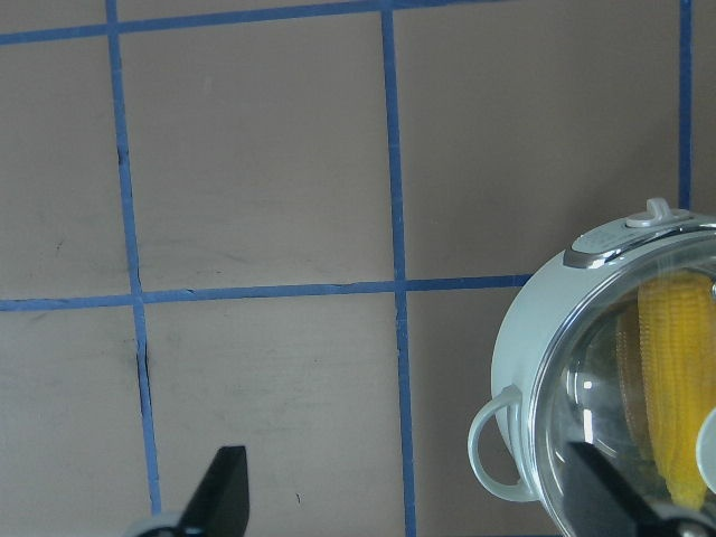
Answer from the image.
Query: Who is nearer to the camera, the pot at x=526, y=347 or point x=406, y=433?
Result: The pot at x=526, y=347.
Query: How far is point x=21, y=394 from me, looking through this camera? A rough figure will do.
Result: 0.49 m.
Query: For this image, is point x=229, y=137 less than 0.3 m away from the camera? Write 1 for yes and 0 for no.
Result: 0
Query: Determine the distance from the pot at x=526, y=347 to point x=326, y=518. A rough figure will do.
Result: 0.27 m.
Query: Distance of point x=326, y=518 from the lens? A rough figure will do.
Result: 0.48 m.
Query: Distance of point x=25, y=434 from the lens? A rough figure will do.
Result: 0.49 m.
